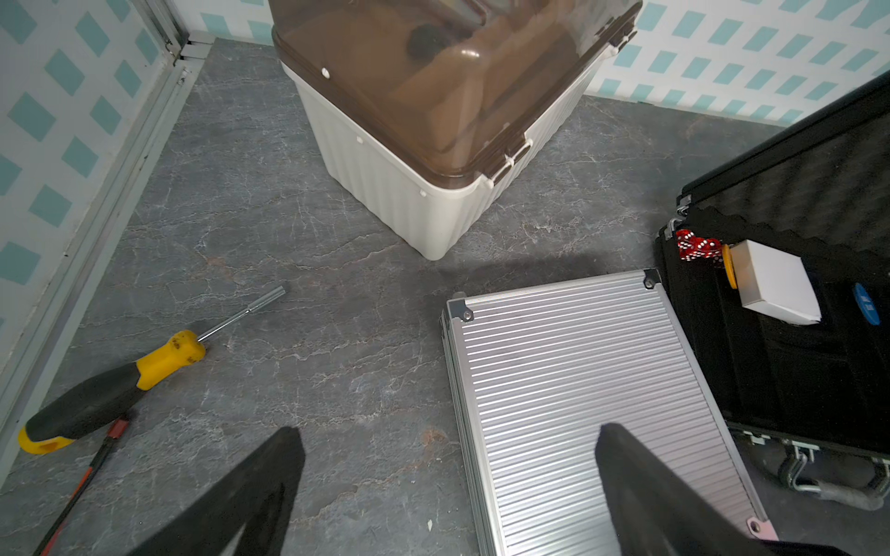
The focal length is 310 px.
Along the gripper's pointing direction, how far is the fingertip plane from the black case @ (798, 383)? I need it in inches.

The black case @ (798, 383) is 6.7 in ahead.

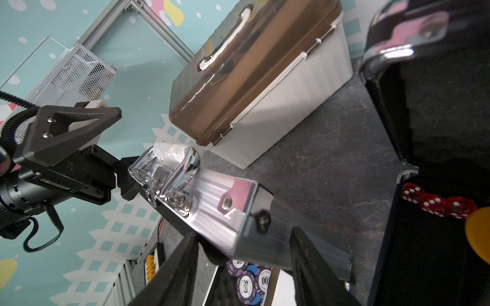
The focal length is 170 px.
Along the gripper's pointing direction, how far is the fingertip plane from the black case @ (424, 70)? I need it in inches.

The black case @ (424, 70) is 1.5 in ahead.

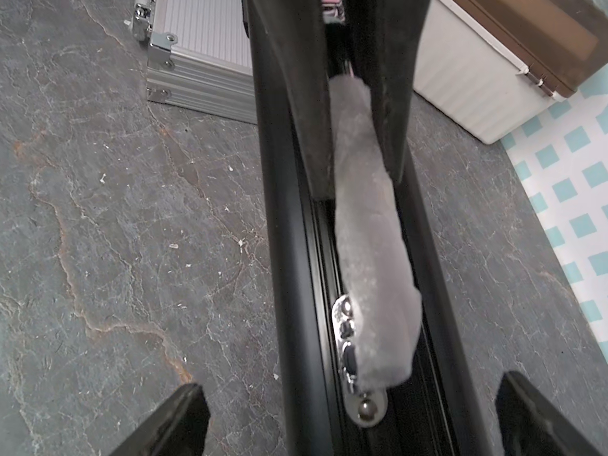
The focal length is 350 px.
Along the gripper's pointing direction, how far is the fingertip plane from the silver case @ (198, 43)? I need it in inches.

The silver case @ (198, 43) is 10.6 in ahead.

